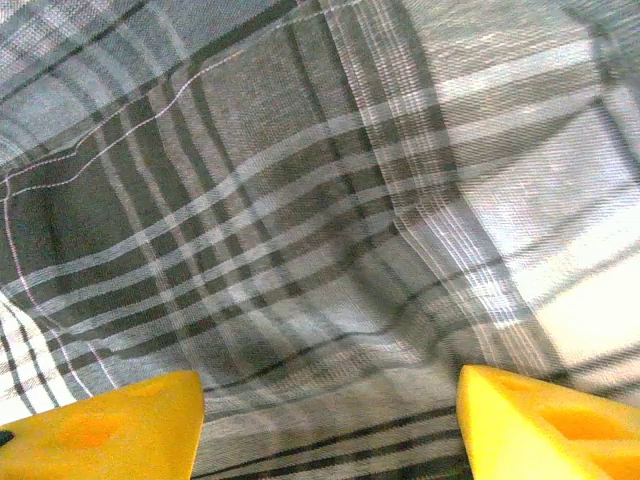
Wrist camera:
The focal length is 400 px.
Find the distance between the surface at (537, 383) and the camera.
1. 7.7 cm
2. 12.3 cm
1. 7.7 cm
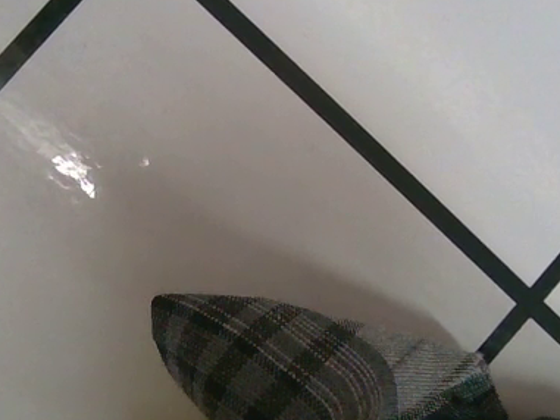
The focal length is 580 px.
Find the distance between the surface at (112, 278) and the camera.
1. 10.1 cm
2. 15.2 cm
1. 10.1 cm
